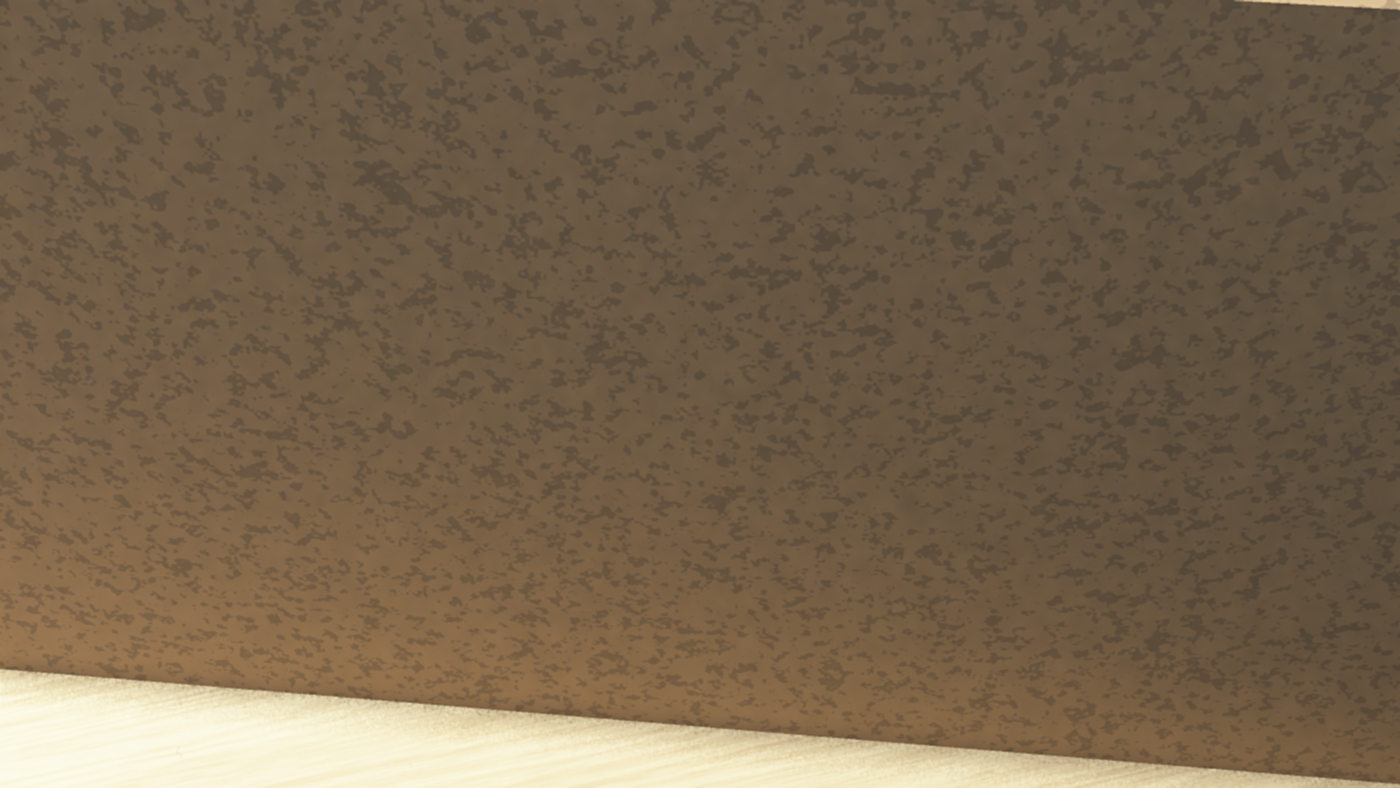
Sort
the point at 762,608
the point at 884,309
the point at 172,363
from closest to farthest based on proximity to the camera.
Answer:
the point at 884,309, the point at 172,363, the point at 762,608

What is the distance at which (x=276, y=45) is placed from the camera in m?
0.216

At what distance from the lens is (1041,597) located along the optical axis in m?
0.285

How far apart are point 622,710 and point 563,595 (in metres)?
0.038

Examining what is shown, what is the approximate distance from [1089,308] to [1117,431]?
0.087 feet

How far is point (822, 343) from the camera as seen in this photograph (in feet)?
0.806

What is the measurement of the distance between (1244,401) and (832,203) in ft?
0.234

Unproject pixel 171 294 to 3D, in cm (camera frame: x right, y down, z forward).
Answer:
(-8.0, -1.5, 25.1)

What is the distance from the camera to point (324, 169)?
0.230 metres

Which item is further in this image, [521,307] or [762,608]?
[762,608]

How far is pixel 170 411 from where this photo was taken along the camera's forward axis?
27.1 cm

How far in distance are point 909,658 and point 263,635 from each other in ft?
0.401

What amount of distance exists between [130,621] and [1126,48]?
21.5 centimetres

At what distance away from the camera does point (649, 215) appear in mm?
231

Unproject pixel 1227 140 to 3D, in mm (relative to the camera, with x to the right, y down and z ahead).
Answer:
(68, -33, 213)

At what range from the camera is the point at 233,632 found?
12.45 inches

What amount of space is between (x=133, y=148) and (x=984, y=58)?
11.7 centimetres

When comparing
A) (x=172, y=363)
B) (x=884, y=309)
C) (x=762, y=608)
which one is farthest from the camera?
(x=762, y=608)

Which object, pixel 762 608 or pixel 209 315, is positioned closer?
pixel 209 315

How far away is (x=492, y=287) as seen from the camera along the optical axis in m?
0.244

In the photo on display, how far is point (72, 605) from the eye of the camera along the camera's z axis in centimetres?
31.5

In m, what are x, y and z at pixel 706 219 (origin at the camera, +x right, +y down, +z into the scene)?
(0.001, -0.024, 0.230)

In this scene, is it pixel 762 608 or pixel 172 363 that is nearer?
pixel 172 363
